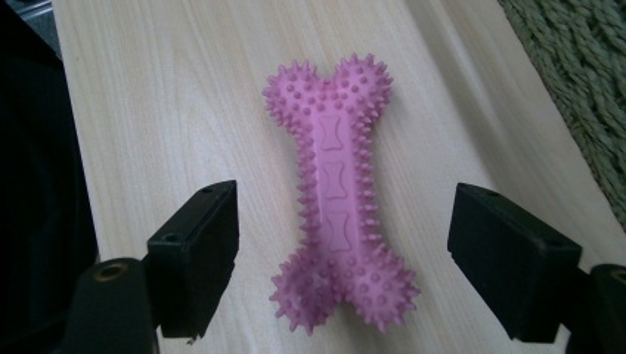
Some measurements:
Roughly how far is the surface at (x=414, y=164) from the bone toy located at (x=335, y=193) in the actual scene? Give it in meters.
My estimate is 0.050 m.
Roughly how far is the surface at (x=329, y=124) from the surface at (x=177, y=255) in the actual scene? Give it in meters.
My estimate is 0.088 m.
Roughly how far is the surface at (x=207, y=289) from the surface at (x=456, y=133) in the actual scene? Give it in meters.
My estimate is 0.135 m.
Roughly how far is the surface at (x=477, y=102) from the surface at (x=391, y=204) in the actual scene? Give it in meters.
My estimate is 0.067 m.
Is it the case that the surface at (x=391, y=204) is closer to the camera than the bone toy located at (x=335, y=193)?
No.
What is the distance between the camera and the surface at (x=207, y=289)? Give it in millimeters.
76 mm from the camera.
